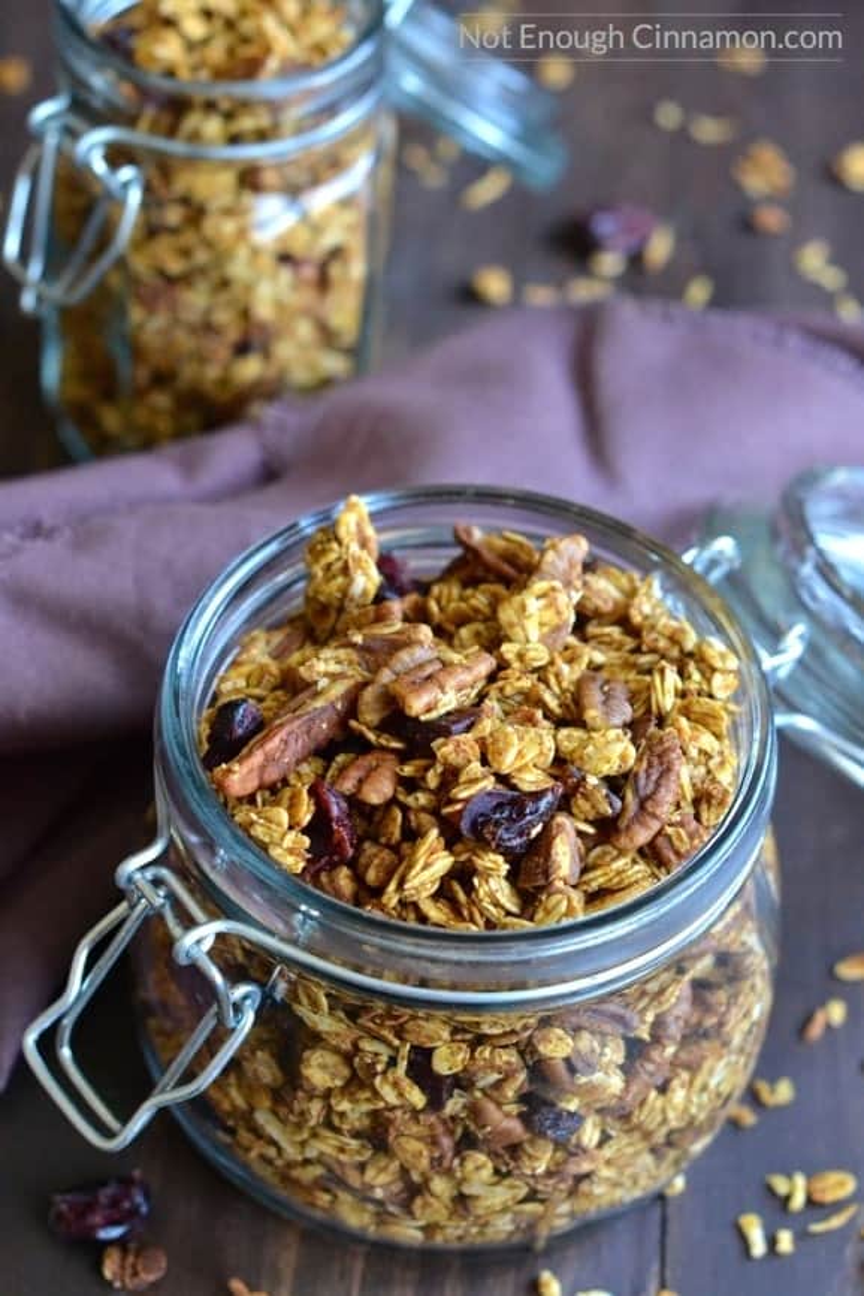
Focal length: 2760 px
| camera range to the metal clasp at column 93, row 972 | 45.5 cm |
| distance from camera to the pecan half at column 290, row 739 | 45.1 cm |
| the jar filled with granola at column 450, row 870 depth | 44.1 cm |
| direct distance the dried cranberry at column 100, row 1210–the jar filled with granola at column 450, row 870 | 10.1 cm |
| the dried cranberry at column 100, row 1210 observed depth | 48.9 cm |
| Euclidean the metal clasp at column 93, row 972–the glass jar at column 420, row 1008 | 5.7 cm |
